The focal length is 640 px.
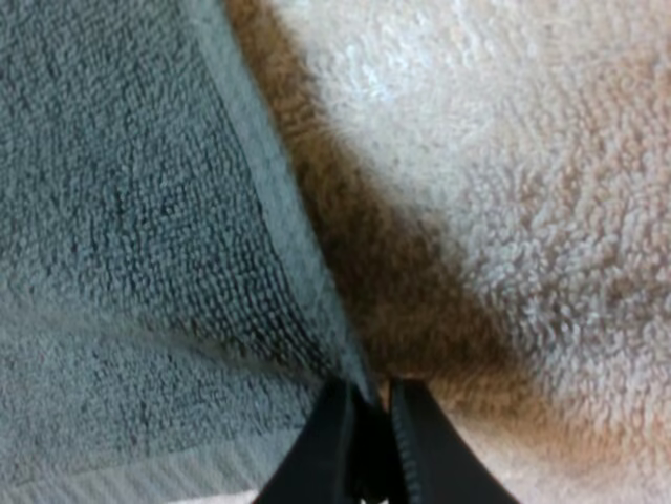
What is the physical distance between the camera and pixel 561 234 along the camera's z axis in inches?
4.59

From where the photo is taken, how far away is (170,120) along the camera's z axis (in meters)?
0.14

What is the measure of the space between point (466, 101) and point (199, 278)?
0.07m

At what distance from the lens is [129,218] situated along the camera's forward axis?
0.462 ft

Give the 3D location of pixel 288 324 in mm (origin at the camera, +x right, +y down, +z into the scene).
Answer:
(-12, 13, 136)

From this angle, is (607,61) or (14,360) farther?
(14,360)

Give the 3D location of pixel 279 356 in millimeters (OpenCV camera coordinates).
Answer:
(-14, 21, 140)

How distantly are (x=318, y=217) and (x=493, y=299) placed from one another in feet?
0.13

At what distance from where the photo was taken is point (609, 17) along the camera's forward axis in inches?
4.13

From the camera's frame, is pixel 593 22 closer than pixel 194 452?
Yes

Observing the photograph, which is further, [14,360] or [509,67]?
[14,360]

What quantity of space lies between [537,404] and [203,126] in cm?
8.8

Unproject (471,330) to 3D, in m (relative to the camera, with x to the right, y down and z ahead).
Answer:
(0.026, 0.014, 0.128)

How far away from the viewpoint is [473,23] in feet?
0.37

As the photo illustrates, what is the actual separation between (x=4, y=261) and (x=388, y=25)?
0.334 feet

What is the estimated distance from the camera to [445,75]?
116mm

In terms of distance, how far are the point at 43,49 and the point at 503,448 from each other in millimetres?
128

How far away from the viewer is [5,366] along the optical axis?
6.21 inches

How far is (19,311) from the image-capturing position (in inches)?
6.02

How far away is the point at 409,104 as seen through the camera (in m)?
0.12

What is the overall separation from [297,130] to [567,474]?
0.289 ft
